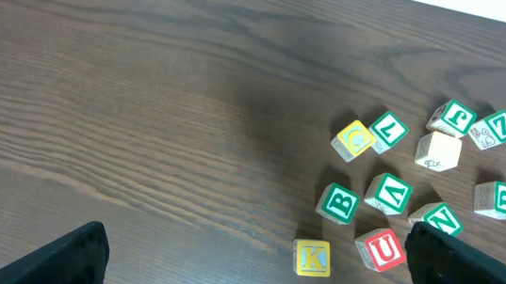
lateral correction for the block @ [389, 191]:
Right.
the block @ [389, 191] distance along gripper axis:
16.9 centimetres.
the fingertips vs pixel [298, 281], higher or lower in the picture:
Higher.
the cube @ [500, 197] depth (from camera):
29.7 centimetres.
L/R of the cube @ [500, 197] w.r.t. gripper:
Right.
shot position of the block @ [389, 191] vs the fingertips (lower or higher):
Higher.
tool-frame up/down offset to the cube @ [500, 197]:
11.6 centimetres down.
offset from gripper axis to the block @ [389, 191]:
13.0 centimetres right; 10.8 centimetres down.
